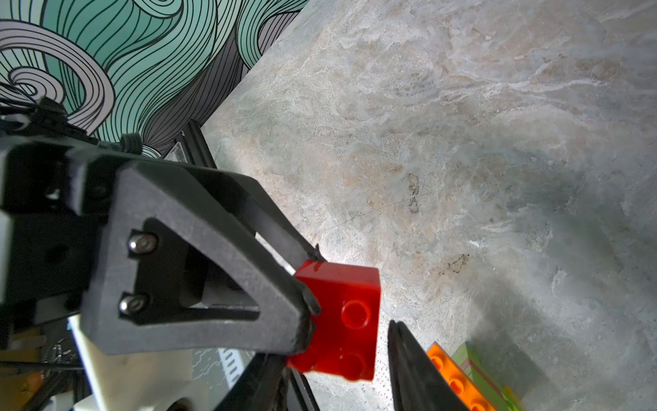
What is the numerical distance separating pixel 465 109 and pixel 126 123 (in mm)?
715

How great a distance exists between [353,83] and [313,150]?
127mm

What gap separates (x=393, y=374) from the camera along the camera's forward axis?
0.268ft

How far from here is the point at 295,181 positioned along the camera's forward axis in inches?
16.18

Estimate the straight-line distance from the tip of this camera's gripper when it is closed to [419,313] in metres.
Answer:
0.23

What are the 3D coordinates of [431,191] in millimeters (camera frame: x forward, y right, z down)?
(310, 130, -14)

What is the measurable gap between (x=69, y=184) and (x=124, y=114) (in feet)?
2.07

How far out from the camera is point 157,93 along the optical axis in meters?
0.54

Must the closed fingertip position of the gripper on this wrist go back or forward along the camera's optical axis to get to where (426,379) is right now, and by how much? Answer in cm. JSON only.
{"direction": "back", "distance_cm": 3.0}

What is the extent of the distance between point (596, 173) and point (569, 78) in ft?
0.36

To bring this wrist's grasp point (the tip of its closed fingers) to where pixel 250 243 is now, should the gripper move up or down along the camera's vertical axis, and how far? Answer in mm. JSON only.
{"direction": "up", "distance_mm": 37}

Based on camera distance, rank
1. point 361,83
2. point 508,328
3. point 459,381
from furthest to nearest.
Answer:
point 361,83, point 508,328, point 459,381

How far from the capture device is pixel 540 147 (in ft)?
0.89

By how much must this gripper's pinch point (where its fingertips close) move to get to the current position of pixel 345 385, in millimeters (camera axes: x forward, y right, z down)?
(208, 13, 173)

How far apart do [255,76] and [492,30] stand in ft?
1.55

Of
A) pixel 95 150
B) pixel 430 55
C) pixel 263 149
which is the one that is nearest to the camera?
pixel 95 150

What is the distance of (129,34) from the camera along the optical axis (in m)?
0.45

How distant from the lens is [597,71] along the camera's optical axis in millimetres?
262

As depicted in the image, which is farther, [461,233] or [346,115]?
[346,115]

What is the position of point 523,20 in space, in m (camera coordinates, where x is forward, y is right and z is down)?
(0.306, 0.250, -0.227)

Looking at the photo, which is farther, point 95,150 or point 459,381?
point 459,381

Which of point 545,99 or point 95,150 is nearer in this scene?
point 95,150

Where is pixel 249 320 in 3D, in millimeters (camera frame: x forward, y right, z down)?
(78, -29, 37)

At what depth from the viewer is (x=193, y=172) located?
9.9cm

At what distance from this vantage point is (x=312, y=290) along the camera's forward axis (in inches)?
3.33

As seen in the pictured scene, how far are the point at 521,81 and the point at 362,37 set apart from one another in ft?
0.88

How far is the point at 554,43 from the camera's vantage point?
0.28 m
